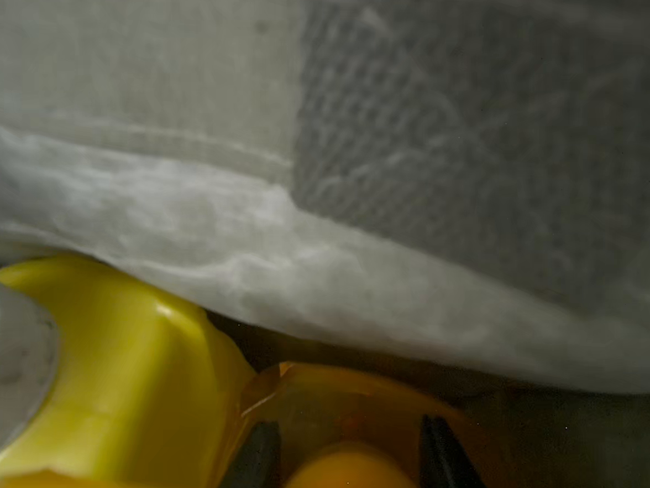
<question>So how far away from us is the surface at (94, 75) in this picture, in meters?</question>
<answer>Estimated at 0.051 meters.</answer>
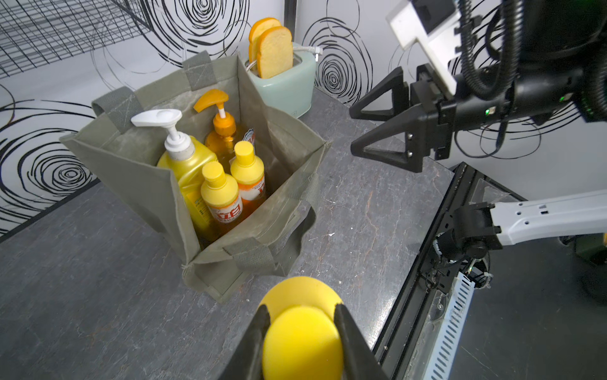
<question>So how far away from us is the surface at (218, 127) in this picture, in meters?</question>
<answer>Estimated at 0.351 meters.</answer>
